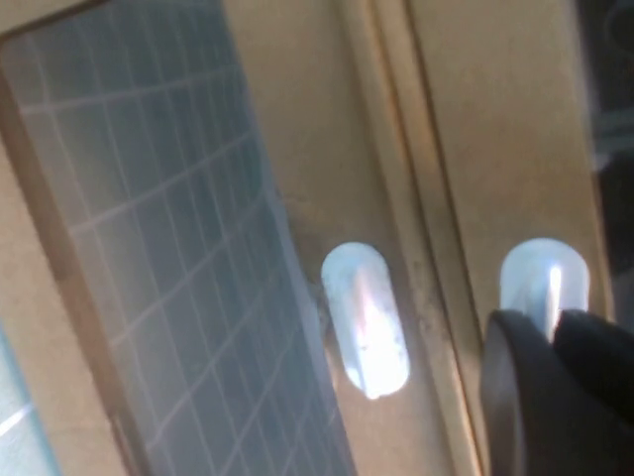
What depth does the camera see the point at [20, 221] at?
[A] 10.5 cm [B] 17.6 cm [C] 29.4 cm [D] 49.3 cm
[B]
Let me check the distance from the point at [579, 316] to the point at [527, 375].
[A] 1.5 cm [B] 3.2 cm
[B]
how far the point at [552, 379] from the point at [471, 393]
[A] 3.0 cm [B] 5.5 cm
[B]
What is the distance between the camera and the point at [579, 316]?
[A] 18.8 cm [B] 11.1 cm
[B]
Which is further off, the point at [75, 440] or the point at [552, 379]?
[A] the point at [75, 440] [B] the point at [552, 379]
[A]
